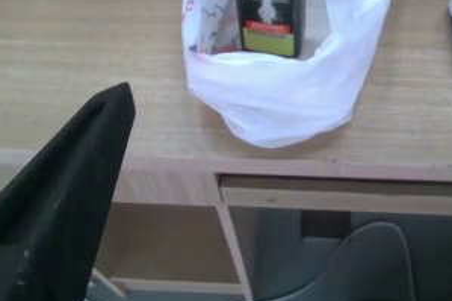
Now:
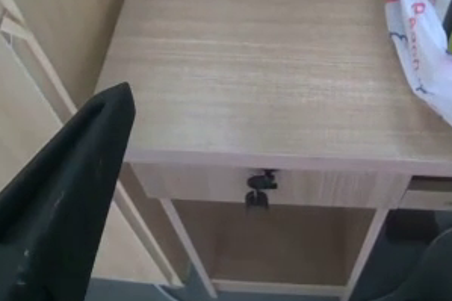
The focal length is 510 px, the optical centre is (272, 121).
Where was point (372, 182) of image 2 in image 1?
[179, 179]
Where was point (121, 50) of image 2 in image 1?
out of view
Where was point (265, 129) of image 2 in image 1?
[50, 127]
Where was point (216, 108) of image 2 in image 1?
[9, 106]
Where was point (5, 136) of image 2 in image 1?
out of view
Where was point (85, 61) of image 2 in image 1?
out of view
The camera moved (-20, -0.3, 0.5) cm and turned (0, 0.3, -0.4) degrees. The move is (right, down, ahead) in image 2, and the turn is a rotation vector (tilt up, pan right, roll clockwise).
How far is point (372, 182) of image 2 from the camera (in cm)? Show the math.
Same point in image 1: (179, 179)
Lens distortion: small
Corrected for the turn = (179, 179) rotated by (0, -0.3, 0.4) degrees = (176, 178)
Disparity in x = 176 − 372 = -196 px
Pixels from centre = 176 − 272 = -96 px
Depth = (focal length × move right − pixels from centre × move ahead) ÷ disparity = (510 × (-20) − (-96) × 0.5) ÷ (-196) = (-10200 − (-48)) ÷ (-196) = -10152 ÷ (-196) = 51.8 cm
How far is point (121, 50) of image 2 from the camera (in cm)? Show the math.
Same point in image 1: out of view, so can't triangulate
Estimated depth ≈ 51.8 cm
